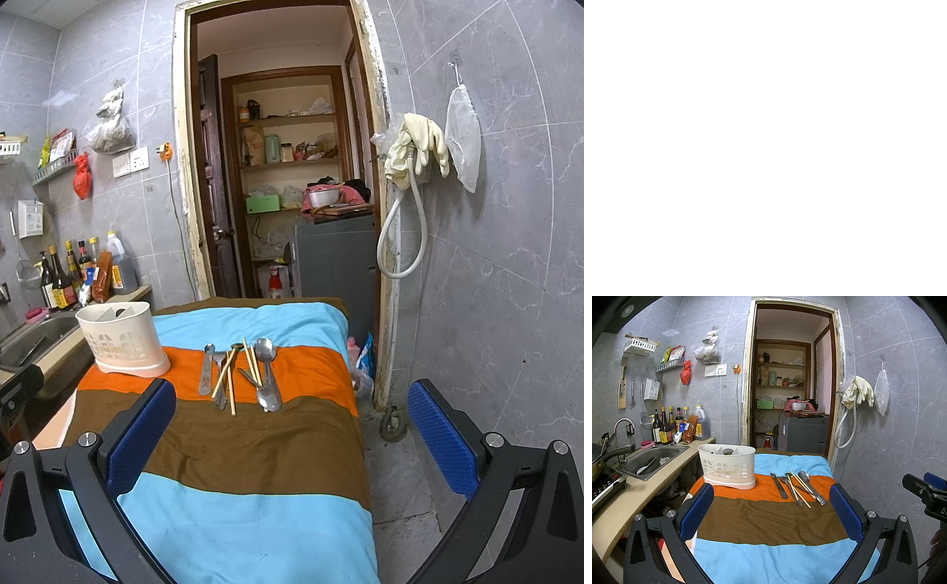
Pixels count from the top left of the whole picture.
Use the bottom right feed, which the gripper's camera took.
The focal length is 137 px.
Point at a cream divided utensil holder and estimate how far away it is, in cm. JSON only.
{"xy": [727, 466], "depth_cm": 39.0}
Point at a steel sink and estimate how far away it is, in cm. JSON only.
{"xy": [654, 457], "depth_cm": 54.9}
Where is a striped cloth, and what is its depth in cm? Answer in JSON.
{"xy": [770, 557], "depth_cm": 19.7}
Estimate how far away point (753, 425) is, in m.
2.11
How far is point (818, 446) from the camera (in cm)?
142.9
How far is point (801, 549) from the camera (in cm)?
21.4
